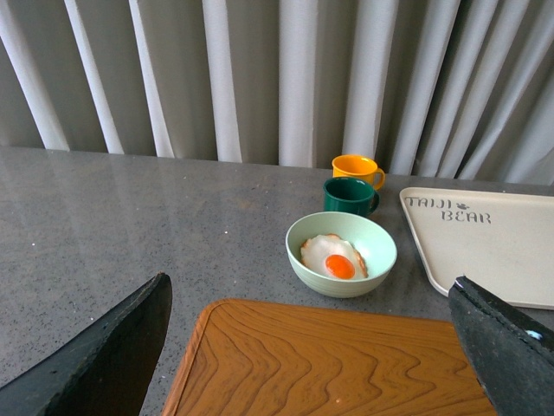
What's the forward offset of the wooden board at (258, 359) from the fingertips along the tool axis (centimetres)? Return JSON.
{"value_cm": 14}

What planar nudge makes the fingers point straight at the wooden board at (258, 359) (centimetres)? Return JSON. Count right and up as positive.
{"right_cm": -3, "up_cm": -21}

